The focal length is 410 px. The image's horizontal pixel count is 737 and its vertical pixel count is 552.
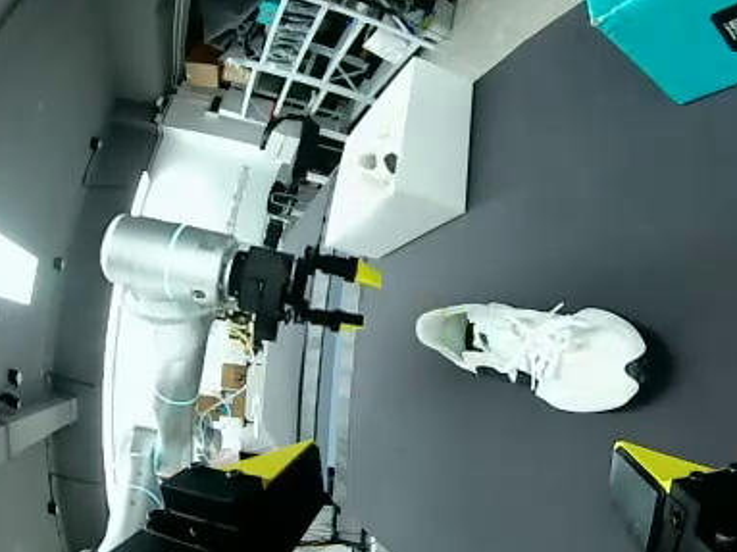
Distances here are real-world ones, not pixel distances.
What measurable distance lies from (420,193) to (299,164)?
328.6 centimetres

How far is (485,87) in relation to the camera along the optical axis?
27.80 inches

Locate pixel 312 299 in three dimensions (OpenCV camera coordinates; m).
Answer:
(-0.229, 0.091, 1.637)

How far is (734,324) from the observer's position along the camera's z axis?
0.772ft

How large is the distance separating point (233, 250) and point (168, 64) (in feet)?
16.66

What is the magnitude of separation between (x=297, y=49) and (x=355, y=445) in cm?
372.0

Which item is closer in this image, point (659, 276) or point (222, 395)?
point (659, 276)

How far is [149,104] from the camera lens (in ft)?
14.09

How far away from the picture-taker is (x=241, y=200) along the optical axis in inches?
173.89

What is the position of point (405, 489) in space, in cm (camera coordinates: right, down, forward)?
(5.4, 41.1, 70.4)

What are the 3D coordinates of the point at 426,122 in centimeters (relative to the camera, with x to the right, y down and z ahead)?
(9.2, -27.4, 67.8)

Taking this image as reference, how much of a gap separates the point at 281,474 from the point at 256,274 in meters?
0.42

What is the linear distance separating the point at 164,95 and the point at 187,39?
32.06 inches

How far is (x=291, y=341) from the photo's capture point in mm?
1884

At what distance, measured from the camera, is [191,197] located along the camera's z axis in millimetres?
4586

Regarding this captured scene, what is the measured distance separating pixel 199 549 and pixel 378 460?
847 mm

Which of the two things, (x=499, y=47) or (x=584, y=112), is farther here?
(x=499, y=47)

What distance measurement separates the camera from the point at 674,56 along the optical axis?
0.25 metres

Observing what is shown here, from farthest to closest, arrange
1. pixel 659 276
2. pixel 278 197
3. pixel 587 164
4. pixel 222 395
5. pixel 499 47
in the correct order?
pixel 222 395 > pixel 278 197 > pixel 499 47 > pixel 587 164 > pixel 659 276

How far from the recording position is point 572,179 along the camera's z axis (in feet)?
1.50

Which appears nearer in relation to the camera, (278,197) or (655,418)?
(655,418)

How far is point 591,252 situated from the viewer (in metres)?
0.41

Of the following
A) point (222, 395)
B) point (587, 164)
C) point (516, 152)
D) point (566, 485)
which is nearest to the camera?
point (566, 485)
